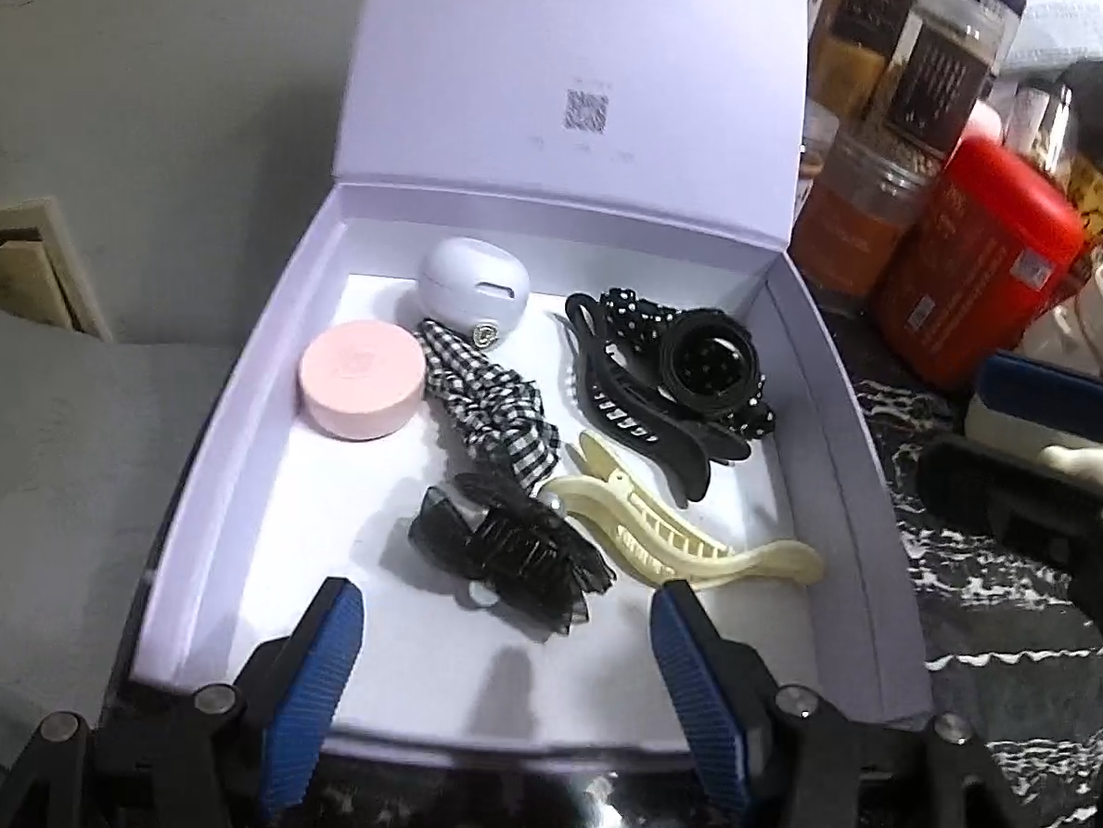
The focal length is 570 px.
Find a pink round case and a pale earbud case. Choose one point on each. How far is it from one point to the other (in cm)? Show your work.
Pink round case: pixel (363, 387), depth ≈ 21.1 cm
Pale earbud case: pixel (469, 285), depth ≈ 22.5 cm
Offset in the image plane ≈ 5.8 cm
Depth offset = 22.5 - 21.1 = 1.4 cm
Total distance = sqrt(offset in the image plane^2 + depth offset^2) = sqrt(5.8^2 + 1.4^2) = 6.0 cm
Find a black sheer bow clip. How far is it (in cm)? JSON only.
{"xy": [500, 554], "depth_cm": 17.0}
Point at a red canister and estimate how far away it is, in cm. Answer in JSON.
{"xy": [982, 257], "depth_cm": 22.7}
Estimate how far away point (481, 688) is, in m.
0.171
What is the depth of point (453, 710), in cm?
16.6
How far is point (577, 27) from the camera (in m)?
0.215
